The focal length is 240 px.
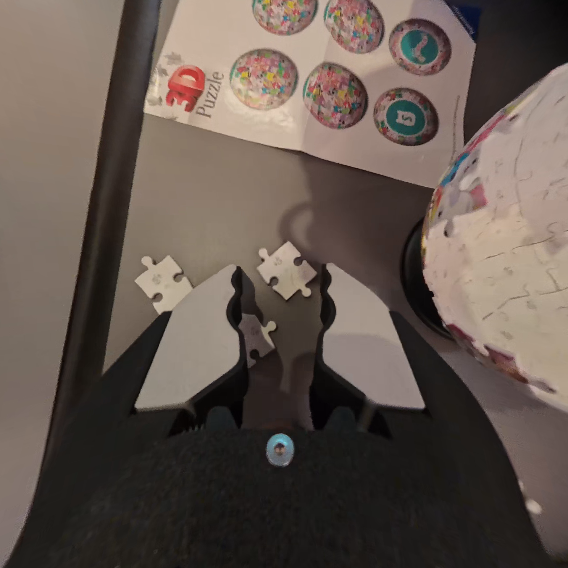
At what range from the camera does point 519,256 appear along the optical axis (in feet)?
0.223

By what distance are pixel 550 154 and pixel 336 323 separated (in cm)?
7.4

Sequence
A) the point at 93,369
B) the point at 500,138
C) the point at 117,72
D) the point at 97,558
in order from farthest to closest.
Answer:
1. the point at 117,72
2. the point at 93,369
3. the point at 500,138
4. the point at 97,558

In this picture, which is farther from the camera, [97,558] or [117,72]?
[117,72]

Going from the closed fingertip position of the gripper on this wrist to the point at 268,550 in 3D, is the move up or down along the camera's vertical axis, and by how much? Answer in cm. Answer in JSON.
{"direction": "down", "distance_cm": 5.1}

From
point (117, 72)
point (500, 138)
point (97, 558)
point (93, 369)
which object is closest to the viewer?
point (97, 558)

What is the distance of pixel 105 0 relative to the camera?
0.160 metres

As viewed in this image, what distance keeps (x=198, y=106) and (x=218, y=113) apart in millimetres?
14

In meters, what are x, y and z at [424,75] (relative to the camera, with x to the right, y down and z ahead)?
(0.100, -0.147, 0.169)

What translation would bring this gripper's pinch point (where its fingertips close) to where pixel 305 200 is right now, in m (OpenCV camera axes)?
(0.015, -0.044, 0.011)

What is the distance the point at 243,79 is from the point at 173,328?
172mm

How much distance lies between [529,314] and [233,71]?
206 mm

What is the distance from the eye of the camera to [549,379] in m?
0.072

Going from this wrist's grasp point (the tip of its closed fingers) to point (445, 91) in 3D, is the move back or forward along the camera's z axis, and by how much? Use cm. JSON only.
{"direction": "forward", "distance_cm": 2.5}

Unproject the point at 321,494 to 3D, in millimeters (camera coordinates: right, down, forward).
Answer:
(7, 38, 43)

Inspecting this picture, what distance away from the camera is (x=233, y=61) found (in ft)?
0.530

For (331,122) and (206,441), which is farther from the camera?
(331,122)

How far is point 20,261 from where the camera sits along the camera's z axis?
0.139m

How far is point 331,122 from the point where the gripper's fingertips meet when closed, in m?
0.106

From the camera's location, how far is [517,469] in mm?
141

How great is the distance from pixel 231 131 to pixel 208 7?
0.093m

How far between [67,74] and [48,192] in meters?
0.080

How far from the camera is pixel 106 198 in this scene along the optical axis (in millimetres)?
147

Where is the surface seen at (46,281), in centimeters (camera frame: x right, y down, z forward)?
(-13.8, -0.1, 13.9)

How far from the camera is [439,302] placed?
0.346 ft

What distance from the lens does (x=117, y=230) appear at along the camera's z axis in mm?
145

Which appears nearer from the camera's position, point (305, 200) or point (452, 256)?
point (452, 256)
